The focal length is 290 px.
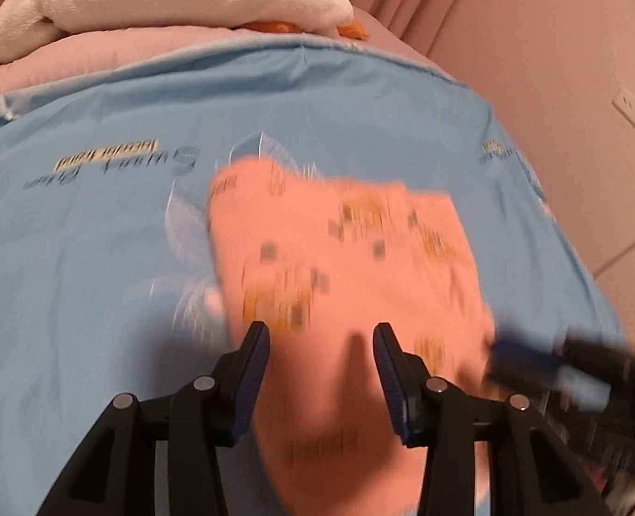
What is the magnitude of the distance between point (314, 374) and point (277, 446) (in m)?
0.040

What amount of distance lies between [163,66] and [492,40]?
129.2 centimetres

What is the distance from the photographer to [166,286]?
154 mm

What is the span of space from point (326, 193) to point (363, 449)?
0.548ft

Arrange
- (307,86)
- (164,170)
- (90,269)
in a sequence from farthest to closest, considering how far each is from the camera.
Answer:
(307,86)
(164,170)
(90,269)

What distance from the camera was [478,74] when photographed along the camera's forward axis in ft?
2.978

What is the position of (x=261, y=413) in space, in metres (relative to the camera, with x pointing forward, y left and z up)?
(0.117, 0.026, -0.072)

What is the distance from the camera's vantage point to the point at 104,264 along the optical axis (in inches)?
5.73

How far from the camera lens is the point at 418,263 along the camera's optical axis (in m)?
0.186

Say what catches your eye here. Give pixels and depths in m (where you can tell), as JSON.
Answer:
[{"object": "folded orange garment", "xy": [349, 271], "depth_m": 0.170}, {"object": "blue sheet", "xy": [70, 257]}]

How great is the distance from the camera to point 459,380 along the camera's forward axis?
149 millimetres

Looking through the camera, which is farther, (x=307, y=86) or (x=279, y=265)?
(x=307, y=86)

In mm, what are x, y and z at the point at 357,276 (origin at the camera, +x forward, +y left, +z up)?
(169, -24, -11)

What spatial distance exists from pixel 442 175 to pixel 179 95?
0.334 metres

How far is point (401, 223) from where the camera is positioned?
0.204 metres

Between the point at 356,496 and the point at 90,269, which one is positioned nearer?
the point at 356,496

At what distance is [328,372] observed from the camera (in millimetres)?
130

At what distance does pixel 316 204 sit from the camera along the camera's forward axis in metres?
0.195
